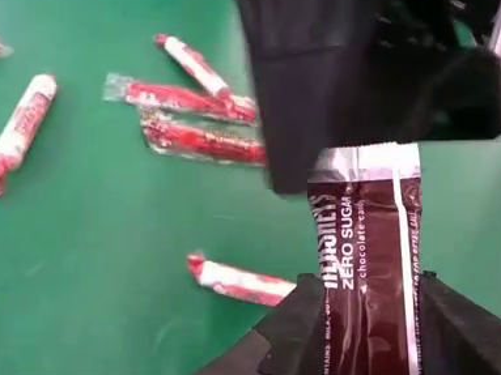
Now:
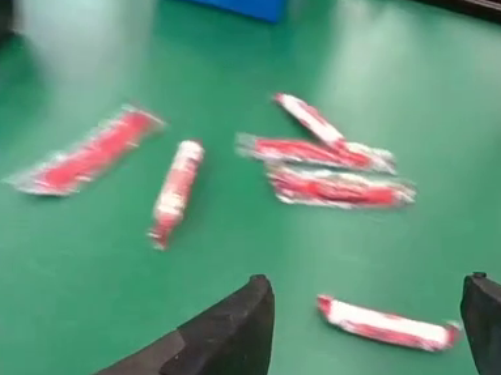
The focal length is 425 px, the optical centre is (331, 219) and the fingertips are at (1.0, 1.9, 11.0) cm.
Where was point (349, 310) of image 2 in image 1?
[222, 271]
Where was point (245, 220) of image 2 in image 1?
[107, 169]
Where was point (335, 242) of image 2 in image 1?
[210, 199]
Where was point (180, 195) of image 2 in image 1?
[24, 135]
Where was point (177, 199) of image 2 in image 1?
[19, 139]
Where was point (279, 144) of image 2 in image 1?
[156, 89]
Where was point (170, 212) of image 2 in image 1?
[10, 154]
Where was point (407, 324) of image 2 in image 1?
[283, 287]
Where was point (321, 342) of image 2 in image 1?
[186, 304]
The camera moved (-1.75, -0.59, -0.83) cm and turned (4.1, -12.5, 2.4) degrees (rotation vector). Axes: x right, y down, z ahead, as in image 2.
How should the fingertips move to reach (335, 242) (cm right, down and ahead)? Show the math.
Same point in image 1: (210, 199)
Lens distortion: small
With the camera's turn undone = (210, 199) rotated by (-4.1, 12.5, -2.4) degrees = (306, 233)
Disparity in x = 306 − 335 = -29 px
Pixels from centre = 306 − 331 = -25 px
Depth = (focal length × move right − pixels from centre × move ahead) ÷ disparity = (425 × (-1.75) − (-25) × (-0.83)) ÷ (-29) = (-743.75 − 20.75) ÷ (-29) = -764.5 ÷ (-29) = 26.4 cm
Right of the camera = (x − centre x) × depth ÷ focal length = (335 − 331) × 26.4 ÷ 425 = 0.2 cm
Down from the camera = (y − centre y) × depth ÷ focal length = (242 − 219) × 26.4 ÷ 425 = 1.4 cm
From the fingertips = (right, down, depth) − fingertips = (0.2, 1.4, 26.4) − (1.0, 1.9, 11.0) = (-0.8, -0.5, 15.4) cm
Between the fingers? no
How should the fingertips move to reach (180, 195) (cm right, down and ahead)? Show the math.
Same point in image 1: (24, 135)
Lens distortion: small, but there's too little parallax to triangulate reliably
Depth ≈ 24.9 cm
Right of the camera = (x − centre x) × depth ÷ focal length = (180 − 331) × 24.9 ÷ 425 = -8.8 cm
Down from the camera = (y − centre y) × depth ÷ focal length = (195 − 219) × 24.9 ÷ 425 = -1.4 cm
From the fingertips = (right, down, depth) − fingertips = (-8.8, -1.4, 24.9) − (1.0, 1.9, 11.0) = (-9.8, -3.3, 13.9) cm
Between the fingers? no
